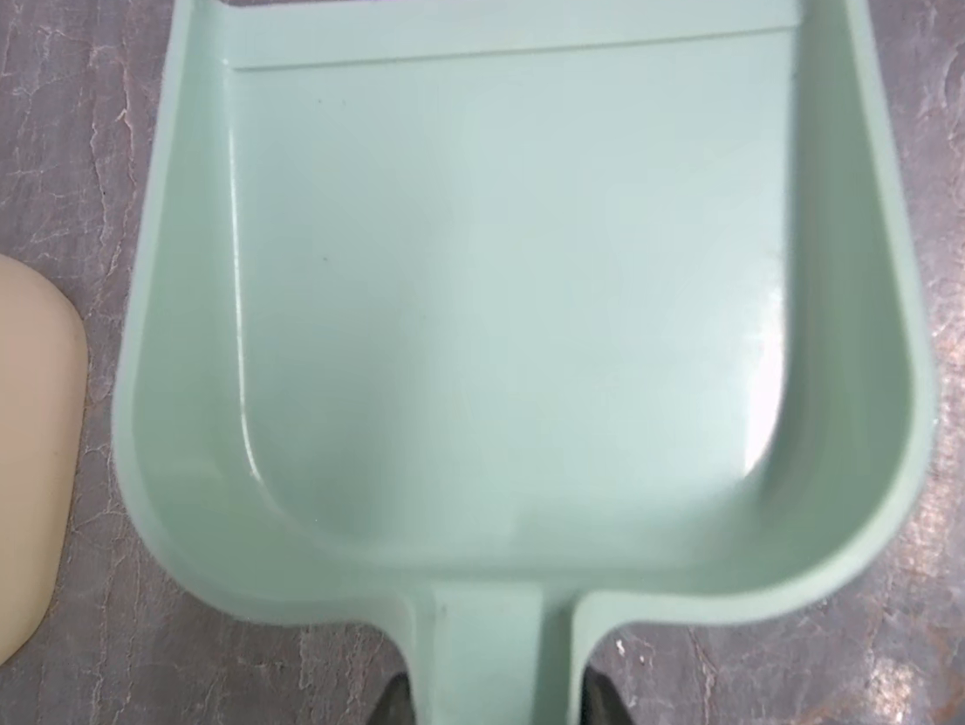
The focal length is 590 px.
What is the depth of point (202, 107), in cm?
13.1
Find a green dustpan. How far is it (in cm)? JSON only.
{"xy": [528, 366], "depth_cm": 12.7}
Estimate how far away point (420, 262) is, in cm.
13.4
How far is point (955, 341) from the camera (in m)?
0.189
